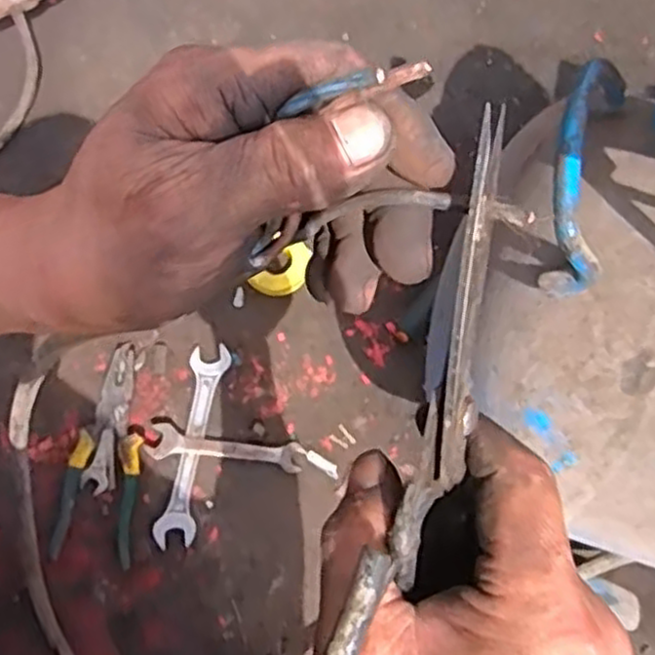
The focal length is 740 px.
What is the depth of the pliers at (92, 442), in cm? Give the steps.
Edge pixels: (144, 352), (122, 568)
Actual span across the line of sight ≈ 20.4 cm
Span in pixels = sqrt((144 - 122)^2 + (568 - 352)^2) = 217 px
Distance = focal length * actual span / span in pixels = 740 * 20.4 / 217 = 69.6 cm
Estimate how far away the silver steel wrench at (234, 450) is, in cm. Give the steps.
Edge pixels: (144, 446), (301, 462)
Actual span across the line of sight ≈ 15.1 cm
Span in pixels = sqrt((301 - 144)^2 + (462 - 446)^2) = 158 px
Distance = focal length * actual span / span in pixels = 740 * 15.1 / 158 = 70.7 cm
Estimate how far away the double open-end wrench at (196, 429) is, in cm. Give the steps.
Edge pixels: (206, 361), (165, 549)
Actual span across the line of sight ≈ 18.6 cm
Span in pixels = sqrt((206 - 165)^2 + (549 - 361)^2) = 192 px
Distance = focal length * actual span / span in pixels = 740 * 18.6 / 192 = 71.7 cm
